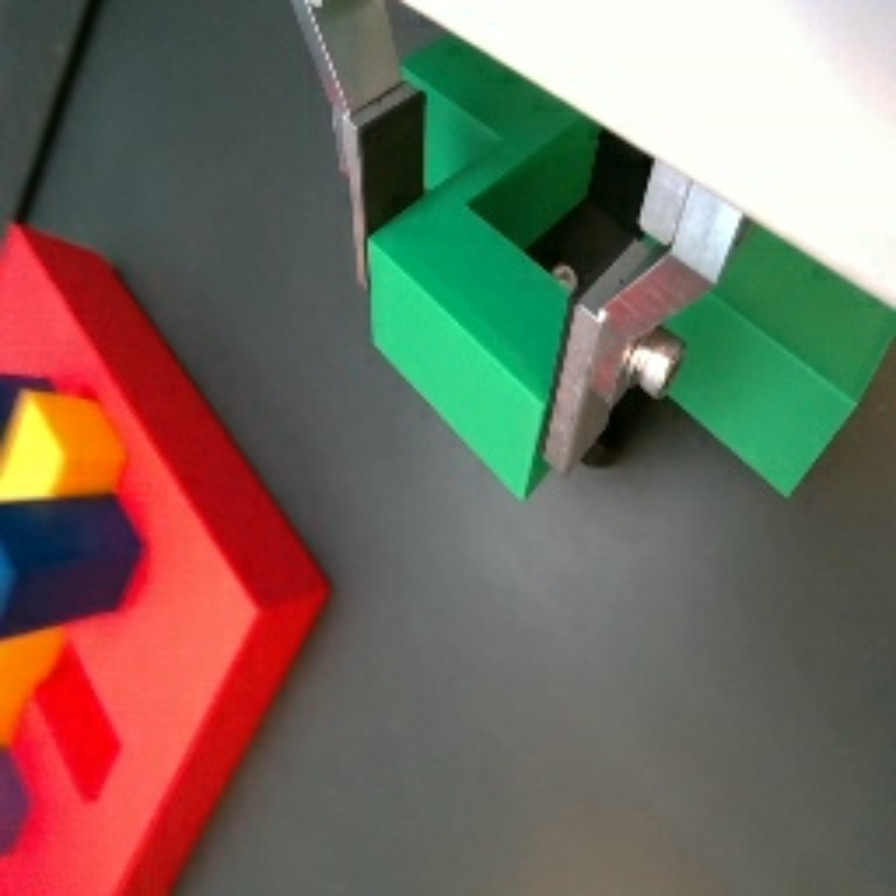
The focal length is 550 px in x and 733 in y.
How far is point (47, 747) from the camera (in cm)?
28.2
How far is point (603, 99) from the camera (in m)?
0.075
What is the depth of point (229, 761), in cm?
28.5
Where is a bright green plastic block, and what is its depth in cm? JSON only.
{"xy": [474, 323], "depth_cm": 14.4}
